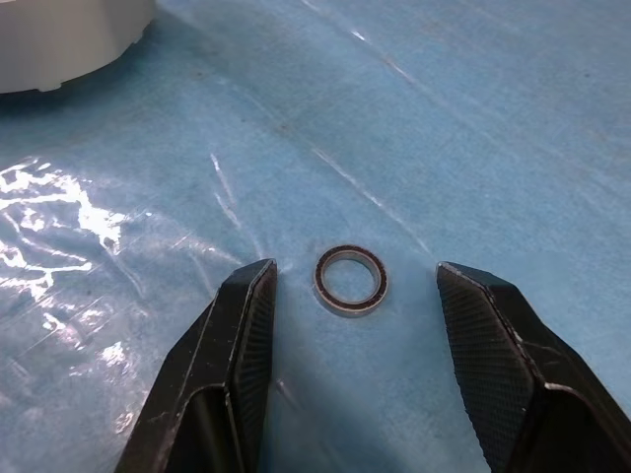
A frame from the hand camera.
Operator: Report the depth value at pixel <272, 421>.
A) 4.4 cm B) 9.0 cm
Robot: B
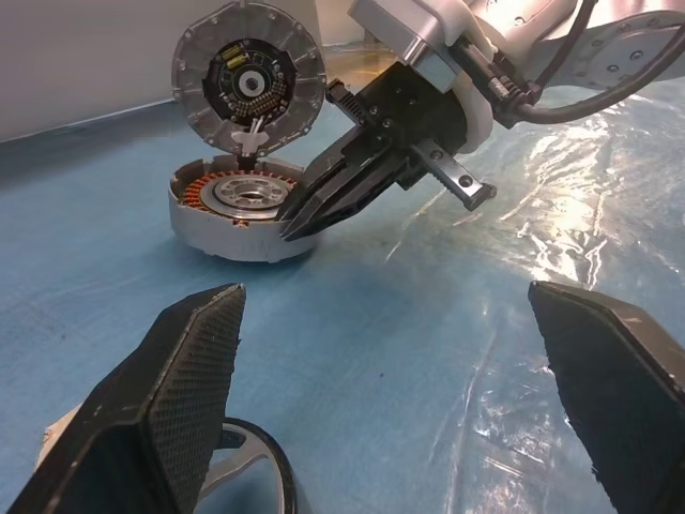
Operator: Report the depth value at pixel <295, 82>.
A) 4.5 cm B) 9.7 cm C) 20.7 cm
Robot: C
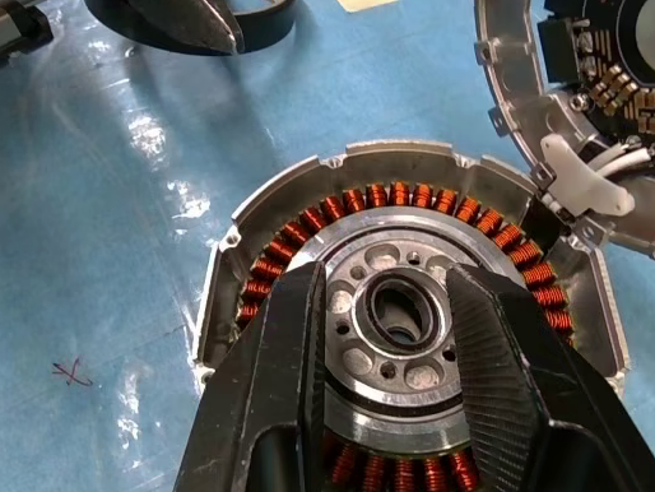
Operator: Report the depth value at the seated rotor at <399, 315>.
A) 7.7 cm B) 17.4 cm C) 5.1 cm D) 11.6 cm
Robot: D
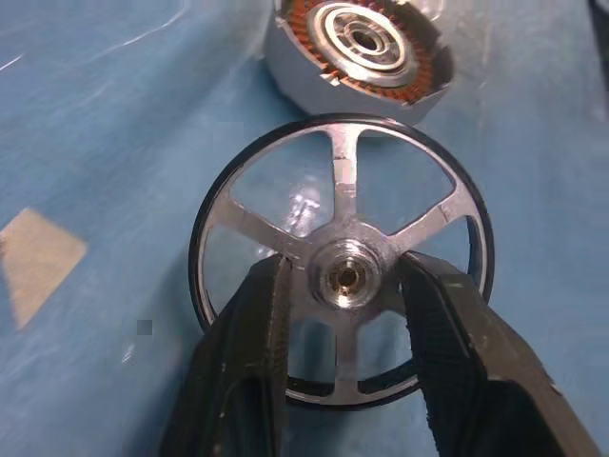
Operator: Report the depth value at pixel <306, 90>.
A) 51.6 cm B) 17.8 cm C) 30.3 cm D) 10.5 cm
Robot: B
